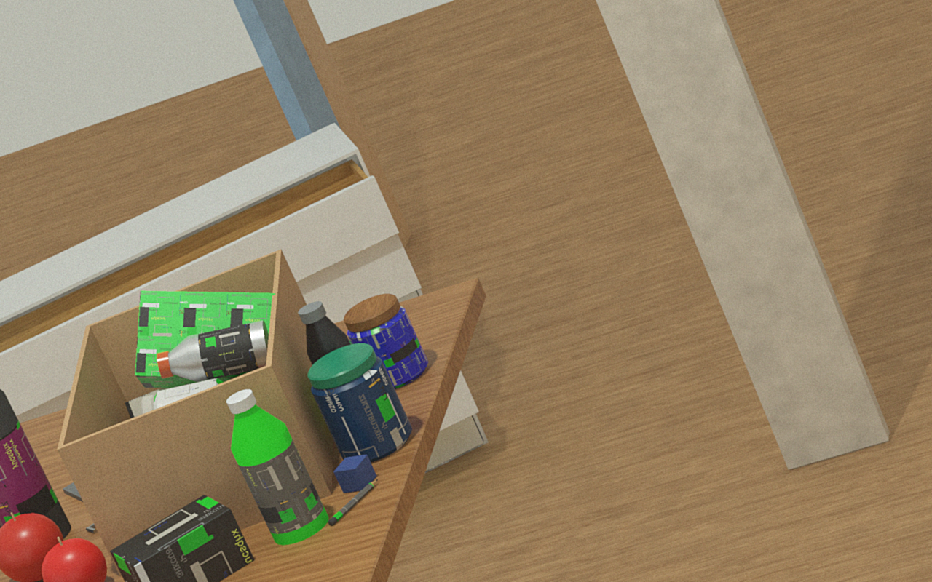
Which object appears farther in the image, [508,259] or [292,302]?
[508,259]

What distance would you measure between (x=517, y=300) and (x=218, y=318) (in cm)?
247.0

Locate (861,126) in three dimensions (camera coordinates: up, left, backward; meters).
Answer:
(0.320, -0.768, -6.438)

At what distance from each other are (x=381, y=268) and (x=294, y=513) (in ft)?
6.19

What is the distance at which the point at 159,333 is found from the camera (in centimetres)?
388.4

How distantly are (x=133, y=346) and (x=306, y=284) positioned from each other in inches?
56.04

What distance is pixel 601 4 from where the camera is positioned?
490.8cm

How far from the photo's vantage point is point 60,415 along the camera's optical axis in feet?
14.21

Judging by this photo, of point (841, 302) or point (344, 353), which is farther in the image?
point (841, 302)

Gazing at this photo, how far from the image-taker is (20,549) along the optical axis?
3.80 metres

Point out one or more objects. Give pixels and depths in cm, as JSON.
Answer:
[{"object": "bottle", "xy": [274, 472], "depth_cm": 361.8}]

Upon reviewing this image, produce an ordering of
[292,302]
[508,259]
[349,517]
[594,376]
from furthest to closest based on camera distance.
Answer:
[508,259]
[594,376]
[292,302]
[349,517]

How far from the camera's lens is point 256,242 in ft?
17.73

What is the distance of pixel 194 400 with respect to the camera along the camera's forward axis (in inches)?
145.13

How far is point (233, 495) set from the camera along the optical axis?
12.231 feet

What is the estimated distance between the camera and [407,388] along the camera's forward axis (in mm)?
3931

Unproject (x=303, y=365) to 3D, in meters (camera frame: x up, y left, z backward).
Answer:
(-0.087, 0.190, -3.870)

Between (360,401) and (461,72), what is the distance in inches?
162.88
